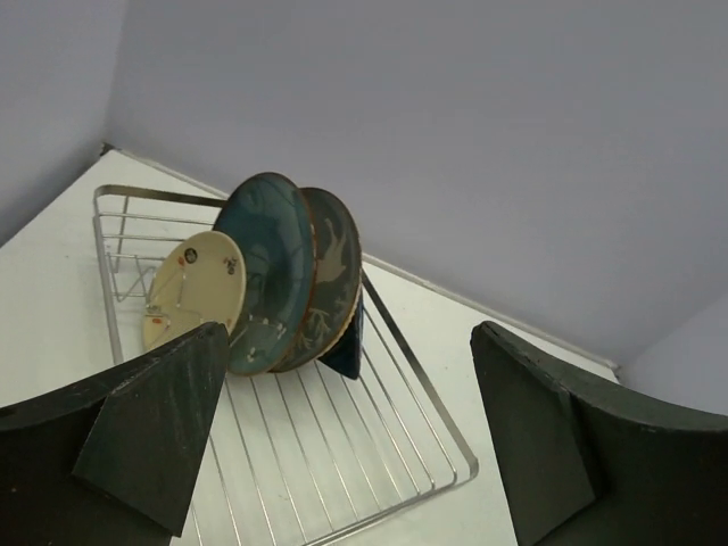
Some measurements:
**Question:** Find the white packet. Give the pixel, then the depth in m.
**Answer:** I can't spot any white packet.

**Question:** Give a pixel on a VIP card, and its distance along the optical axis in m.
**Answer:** I can't answer that: there isn't a VIP card in the photo.

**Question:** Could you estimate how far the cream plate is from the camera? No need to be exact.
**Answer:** 0.46 m.

